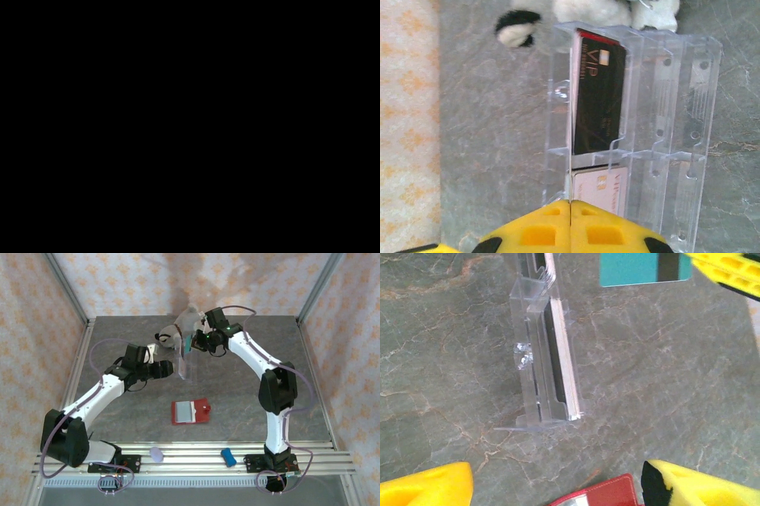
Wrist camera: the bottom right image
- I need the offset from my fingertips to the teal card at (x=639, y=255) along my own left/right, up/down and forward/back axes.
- right 51 mm / up 75 mm / forward 103 mm
